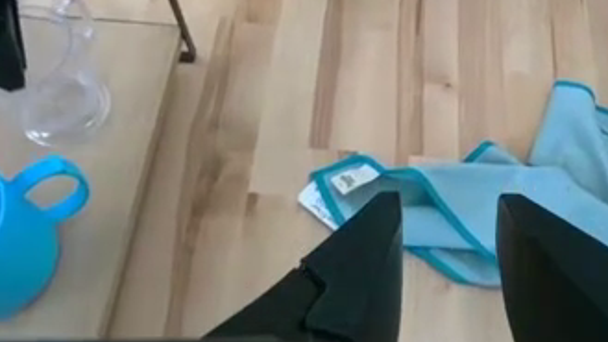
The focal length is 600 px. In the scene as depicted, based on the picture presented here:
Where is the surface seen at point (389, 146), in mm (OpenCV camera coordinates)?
(80, -23, 552)

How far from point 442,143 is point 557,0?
0.761 feet

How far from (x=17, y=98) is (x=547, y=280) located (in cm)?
53.3

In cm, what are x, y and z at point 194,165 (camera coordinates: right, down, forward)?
(-9.4, -0.6, 55.5)

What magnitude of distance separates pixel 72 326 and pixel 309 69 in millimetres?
300

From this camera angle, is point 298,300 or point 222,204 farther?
point 222,204

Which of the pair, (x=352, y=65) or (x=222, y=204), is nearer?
(x=222, y=204)

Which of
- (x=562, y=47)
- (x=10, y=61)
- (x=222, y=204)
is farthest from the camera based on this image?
(x=562, y=47)

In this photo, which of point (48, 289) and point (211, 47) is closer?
point (48, 289)

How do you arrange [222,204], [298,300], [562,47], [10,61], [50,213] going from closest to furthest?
[298,300]
[10,61]
[50,213]
[222,204]
[562,47]

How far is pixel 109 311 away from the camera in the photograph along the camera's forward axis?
46.7cm

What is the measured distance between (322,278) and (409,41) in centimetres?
56.2

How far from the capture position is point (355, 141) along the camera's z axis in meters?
0.557

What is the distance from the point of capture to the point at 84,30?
0.558 meters

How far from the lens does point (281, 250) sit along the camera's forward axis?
51.7 cm

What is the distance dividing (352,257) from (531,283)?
0.028m

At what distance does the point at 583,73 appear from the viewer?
57.6 centimetres

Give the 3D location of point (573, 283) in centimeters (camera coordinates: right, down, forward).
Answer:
(3.2, 1.4, 6.8)

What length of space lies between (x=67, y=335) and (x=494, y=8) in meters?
0.495

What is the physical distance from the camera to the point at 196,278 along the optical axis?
512 millimetres

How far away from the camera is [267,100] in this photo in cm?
58.1

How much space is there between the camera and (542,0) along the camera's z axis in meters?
0.620

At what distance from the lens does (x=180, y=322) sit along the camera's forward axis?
0.498 m
